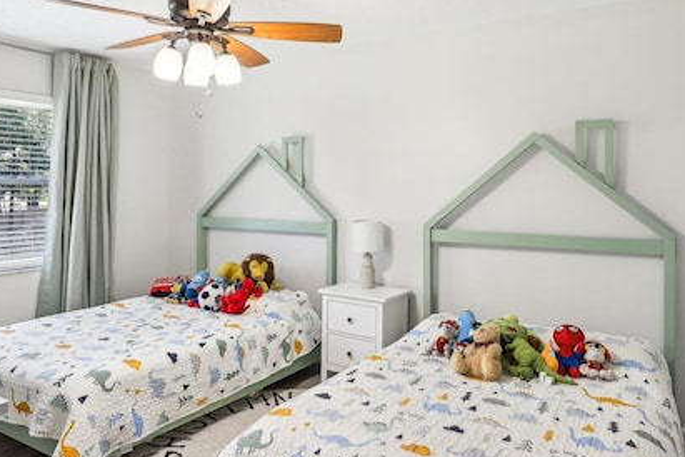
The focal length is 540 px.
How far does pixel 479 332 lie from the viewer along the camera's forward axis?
257 centimetres

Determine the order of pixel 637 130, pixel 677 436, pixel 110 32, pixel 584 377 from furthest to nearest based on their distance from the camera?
pixel 110 32
pixel 637 130
pixel 584 377
pixel 677 436

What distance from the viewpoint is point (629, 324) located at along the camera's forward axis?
2.96m

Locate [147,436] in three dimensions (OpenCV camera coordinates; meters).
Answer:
(-0.93, 0.99, 2.73)

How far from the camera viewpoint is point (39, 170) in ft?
13.5

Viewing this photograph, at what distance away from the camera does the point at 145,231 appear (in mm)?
4783

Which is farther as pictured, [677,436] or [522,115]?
[522,115]

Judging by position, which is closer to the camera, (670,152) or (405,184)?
(670,152)

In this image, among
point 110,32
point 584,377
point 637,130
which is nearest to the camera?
point 584,377

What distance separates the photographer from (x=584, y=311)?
121 inches

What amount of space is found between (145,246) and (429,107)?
2.77 meters

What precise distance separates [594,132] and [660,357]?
3.97 feet

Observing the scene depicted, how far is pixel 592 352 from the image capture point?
2.48 metres

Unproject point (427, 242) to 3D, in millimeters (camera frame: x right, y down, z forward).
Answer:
(548, 84, 3515)

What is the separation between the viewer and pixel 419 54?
11.6 feet

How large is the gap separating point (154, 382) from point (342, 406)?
1119 millimetres

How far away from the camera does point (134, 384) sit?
2686 mm

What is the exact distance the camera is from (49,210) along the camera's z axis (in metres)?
4.03

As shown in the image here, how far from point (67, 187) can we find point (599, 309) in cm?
369

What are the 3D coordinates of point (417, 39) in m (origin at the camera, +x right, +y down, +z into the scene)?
(0.50, -1.27, 3.54)

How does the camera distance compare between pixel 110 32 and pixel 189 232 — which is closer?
pixel 110 32

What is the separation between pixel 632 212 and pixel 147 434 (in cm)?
270

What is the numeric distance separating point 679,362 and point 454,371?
1287 mm
